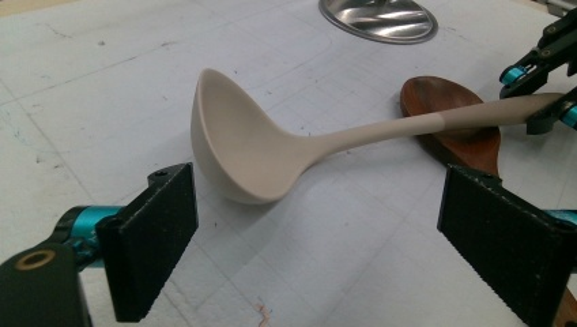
Operator: Okay, point x=342, y=202 versus point x=474, y=116: which one's closer to the camera?
Options: point x=474, y=116 | point x=342, y=202
Robot: point x=342, y=202
Operator: depth from camera for point x=472, y=289
Options: 24 cm | 7 cm | 16 cm | 10 cm
Robot: 16 cm
Operator: Seen from the camera, which is farther off, point x=278, y=220 or point x=387, y=162?
Options: point x=387, y=162 | point x=278, y=220
Robot: point x=387, y=162
Operator: What's the depth of point x=125, y=104 in this frame?
Options: 22 cm | 40 cm
Robot: 22 cm
